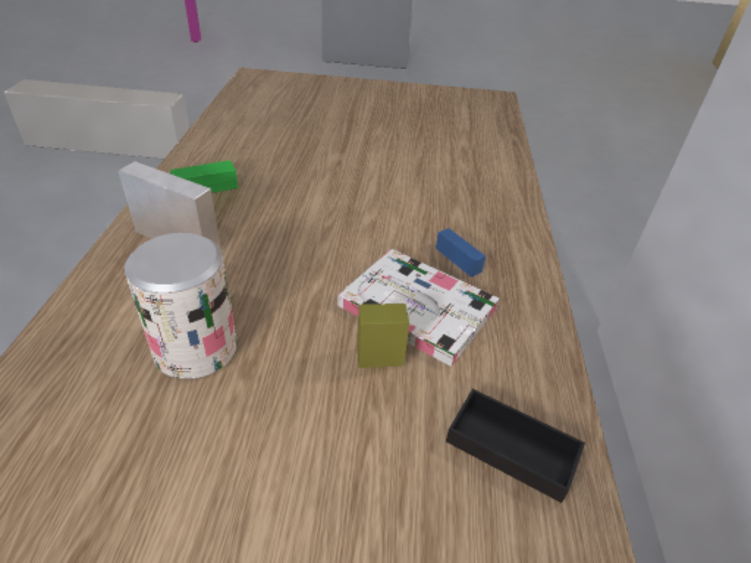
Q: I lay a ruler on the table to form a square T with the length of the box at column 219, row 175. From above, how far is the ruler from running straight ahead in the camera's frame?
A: 25 deg
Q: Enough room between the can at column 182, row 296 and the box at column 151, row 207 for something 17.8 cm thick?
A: No
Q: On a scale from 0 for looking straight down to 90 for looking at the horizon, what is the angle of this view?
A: 49 deg
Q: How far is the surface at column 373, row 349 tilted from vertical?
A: 0 deg
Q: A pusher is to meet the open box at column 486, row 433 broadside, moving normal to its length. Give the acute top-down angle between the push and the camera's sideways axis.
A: 62 deg
